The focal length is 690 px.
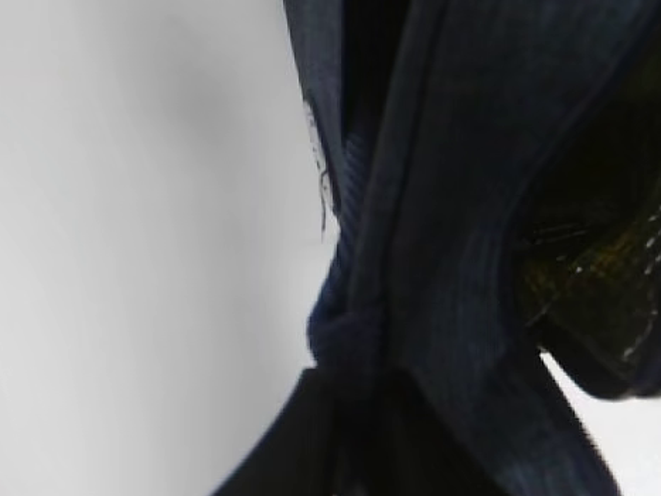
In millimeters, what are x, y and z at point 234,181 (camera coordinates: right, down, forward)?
(-43, -30, 309)

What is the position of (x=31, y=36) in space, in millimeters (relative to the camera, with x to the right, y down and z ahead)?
(-136, -97, 318)

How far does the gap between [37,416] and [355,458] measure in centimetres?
29.8

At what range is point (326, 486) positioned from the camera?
0.081 metres

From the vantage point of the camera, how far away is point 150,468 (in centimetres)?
34.6

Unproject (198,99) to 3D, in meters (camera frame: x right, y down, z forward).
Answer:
(-0.058, -0.066, 0.306)

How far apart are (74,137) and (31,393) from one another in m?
0.130

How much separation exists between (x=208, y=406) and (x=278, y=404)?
3.4 cm

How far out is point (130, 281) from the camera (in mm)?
330

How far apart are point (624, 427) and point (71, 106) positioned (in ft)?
0.912

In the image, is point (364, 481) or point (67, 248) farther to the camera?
point (67, 248)

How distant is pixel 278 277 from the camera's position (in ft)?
1.026

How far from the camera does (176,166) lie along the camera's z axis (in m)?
0.314

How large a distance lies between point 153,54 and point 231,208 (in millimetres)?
76

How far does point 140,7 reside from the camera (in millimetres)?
304

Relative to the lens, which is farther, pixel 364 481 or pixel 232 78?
pixel 232 78

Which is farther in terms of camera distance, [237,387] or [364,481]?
[237,387]

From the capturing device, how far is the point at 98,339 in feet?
1.114

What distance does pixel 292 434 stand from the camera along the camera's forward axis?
9.3cm

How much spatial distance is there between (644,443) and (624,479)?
0.059 feet

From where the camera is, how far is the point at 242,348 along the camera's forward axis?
323 mm
